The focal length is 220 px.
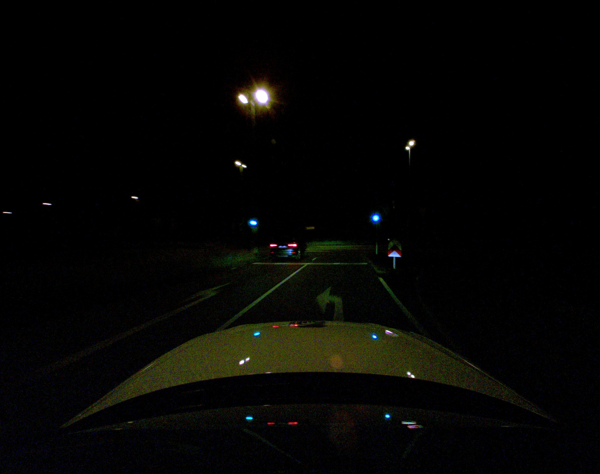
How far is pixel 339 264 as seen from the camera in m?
11.5

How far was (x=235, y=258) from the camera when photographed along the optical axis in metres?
11.0

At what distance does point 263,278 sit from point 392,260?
7.01m

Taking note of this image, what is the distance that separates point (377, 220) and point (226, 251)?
33.0 meters

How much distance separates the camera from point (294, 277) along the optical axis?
26.9 ft

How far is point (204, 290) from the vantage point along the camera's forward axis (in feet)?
20.5

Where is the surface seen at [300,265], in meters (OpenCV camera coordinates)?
(-0.20, 1.51, 11.45)

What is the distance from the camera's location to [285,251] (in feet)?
44.1

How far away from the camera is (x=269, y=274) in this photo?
887 cm

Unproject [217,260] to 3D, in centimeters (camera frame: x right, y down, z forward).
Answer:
(-382, 109, 990)

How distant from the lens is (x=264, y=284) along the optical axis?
7.10m

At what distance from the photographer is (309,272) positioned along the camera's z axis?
9482 millimetres

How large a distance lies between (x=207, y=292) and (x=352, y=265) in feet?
24.4

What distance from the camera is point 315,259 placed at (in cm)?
1428

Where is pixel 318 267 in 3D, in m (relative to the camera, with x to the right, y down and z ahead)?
(0.70, 1.52, 10.90)
